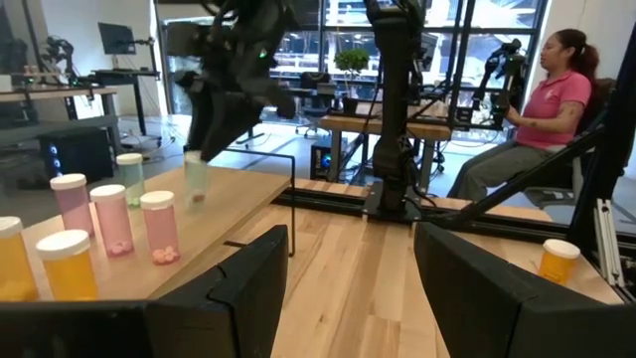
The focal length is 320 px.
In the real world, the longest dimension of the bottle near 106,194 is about 2.6 inches.
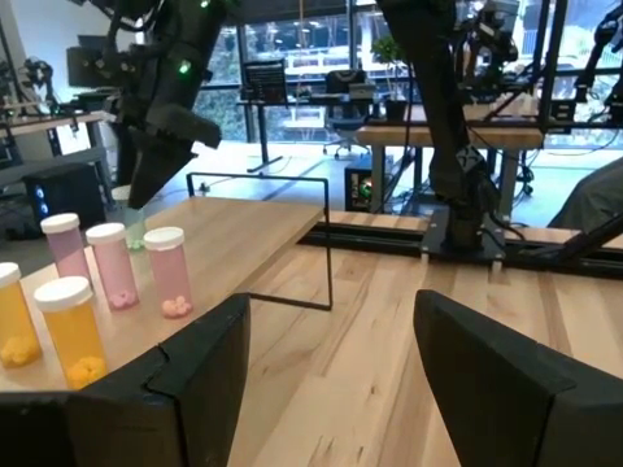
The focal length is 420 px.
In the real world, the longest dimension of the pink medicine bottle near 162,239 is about 2.5 inches.
